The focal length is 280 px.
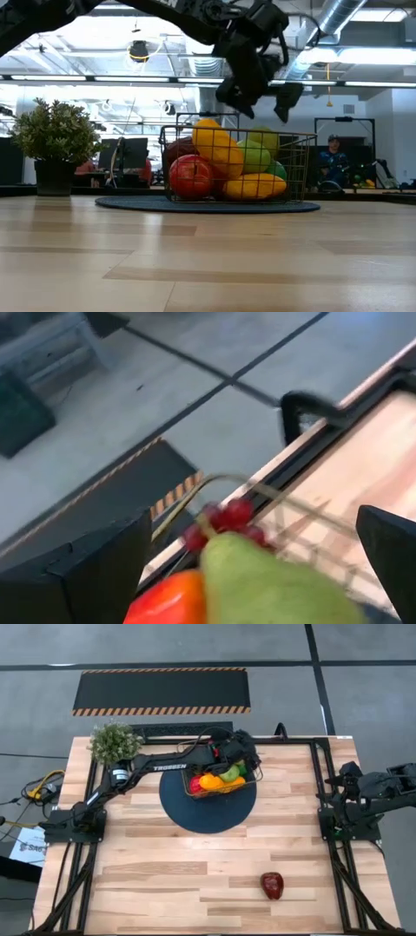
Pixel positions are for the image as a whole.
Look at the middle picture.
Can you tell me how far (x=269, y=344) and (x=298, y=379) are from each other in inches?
21.28

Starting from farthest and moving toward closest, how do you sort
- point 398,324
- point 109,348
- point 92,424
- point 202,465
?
point 109,348 → point 92,424 → point 398,324 → point 202,465

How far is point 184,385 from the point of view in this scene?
7.004 feet

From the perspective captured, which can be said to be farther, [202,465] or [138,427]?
[138,427]

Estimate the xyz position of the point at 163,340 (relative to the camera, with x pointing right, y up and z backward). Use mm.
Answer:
(-432, 1251, -2787)

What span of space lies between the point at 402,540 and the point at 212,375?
214.4 centimetres

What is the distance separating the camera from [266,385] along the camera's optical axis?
1802 mm

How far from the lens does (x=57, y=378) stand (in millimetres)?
2942

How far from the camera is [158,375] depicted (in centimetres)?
235.7

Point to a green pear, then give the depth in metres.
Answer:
(269, 589), 0.121 metres

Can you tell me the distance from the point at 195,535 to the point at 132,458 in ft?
5.436

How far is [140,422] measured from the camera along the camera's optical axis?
6.616ft

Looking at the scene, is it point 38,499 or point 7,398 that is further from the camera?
point 7,398

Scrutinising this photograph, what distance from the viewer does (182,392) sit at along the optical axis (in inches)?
82.01

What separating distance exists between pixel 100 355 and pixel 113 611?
10.067 feet

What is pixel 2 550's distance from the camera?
1.668 metres

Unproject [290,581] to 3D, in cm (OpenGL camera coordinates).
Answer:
(3.7, -5.1, -12.3)

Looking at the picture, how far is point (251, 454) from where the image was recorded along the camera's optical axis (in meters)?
1.477
